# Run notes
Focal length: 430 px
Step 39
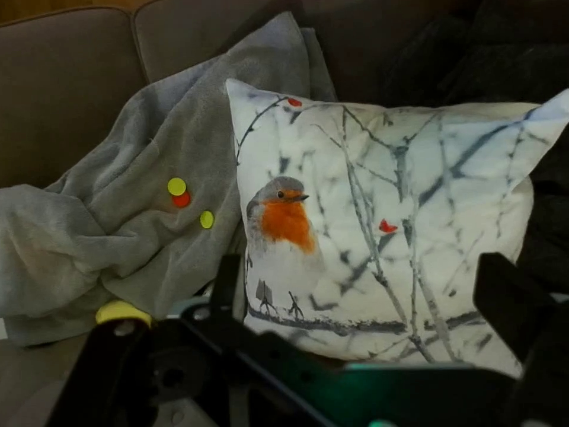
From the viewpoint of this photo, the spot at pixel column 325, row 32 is seventy centimetres away.
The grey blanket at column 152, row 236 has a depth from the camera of seventy-eight centimetres.
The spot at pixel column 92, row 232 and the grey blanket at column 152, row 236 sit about ten centimetres from each other.
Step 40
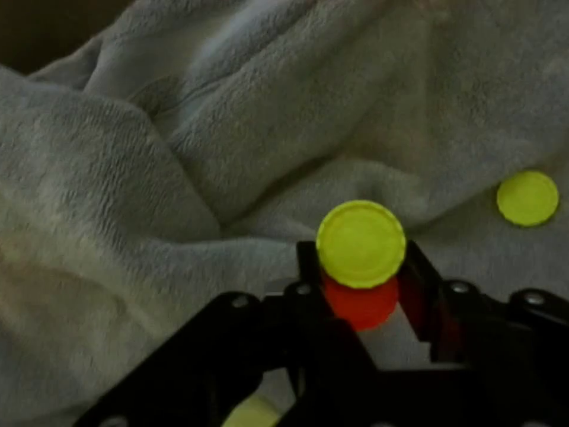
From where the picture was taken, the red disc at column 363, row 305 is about sixteen centimetres away.
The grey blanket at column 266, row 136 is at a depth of twenty-three centimetres.
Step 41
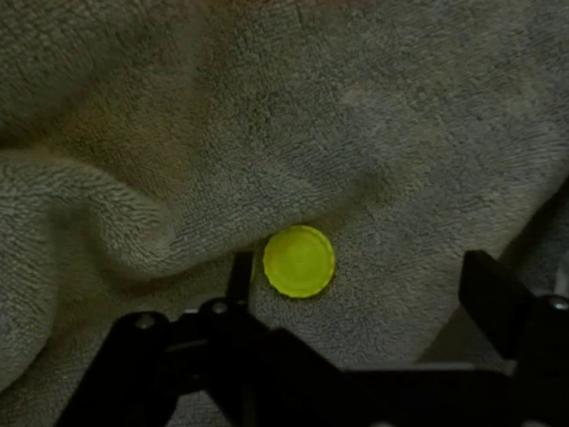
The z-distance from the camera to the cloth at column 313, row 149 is eighteen centimetres.
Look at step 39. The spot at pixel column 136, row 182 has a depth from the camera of seventy-six centimetres.
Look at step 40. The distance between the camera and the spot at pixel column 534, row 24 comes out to twenty-two centimetres.
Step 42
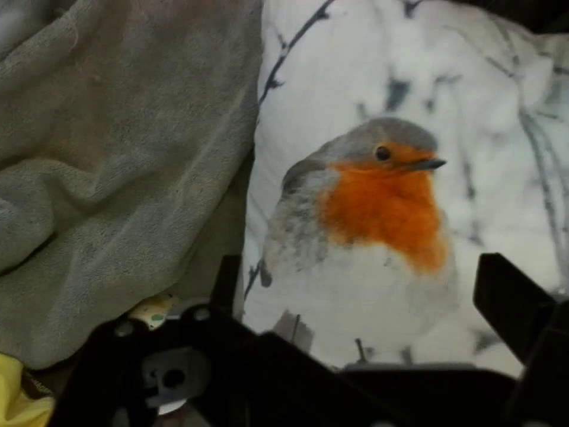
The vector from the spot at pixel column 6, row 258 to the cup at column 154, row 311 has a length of fifteen centimetres.
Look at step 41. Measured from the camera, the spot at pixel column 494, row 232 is eighteen centimetres away.
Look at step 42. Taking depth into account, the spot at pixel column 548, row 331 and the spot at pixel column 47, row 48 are forty centimetres apart.
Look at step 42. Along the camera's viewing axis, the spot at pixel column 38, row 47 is thirty-six centimetres out.
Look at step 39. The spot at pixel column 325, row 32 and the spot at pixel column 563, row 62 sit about thirty-five centimetres from each other.
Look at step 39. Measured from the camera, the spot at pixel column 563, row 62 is sixty-three centimetres away.
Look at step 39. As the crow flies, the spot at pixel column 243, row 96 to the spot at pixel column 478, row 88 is thirty-six centimetres.
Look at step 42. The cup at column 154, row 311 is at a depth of forty-six centimetres.
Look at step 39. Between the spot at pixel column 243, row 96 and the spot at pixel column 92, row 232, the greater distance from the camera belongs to the spot at pixel column 92, row 232.
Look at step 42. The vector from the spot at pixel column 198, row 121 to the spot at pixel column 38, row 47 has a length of fourteen centimetres.
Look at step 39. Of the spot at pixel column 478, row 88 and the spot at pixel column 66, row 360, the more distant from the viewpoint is the spot at pixel column 66, row 360.
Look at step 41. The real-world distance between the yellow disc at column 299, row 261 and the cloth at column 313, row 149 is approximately five centimetres.
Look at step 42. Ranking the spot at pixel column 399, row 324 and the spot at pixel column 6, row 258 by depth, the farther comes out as the spot at pixel column 6, row 258.
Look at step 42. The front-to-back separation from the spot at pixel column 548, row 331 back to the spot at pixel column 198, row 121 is thirty-three centimetres.
